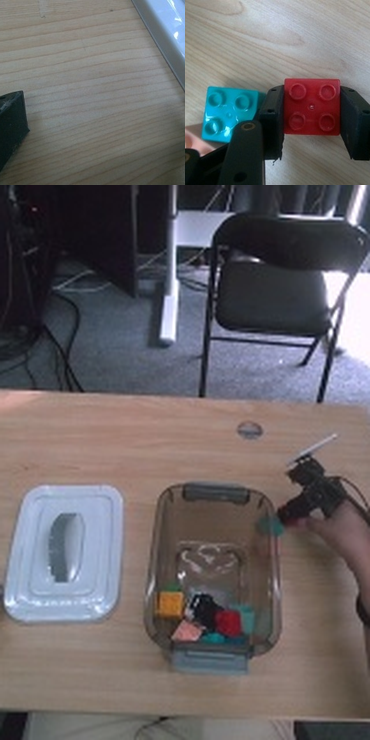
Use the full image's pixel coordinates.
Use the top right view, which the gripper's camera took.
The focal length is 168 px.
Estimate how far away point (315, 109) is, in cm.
8.8
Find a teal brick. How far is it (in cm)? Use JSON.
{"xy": [230, 113], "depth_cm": 9.8}
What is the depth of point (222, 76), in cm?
12.0
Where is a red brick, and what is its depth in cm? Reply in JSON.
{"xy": [312, 106], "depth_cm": 8.8}
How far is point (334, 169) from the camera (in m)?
0.11
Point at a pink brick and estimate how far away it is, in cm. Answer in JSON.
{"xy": [185, 143], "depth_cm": 9.6}
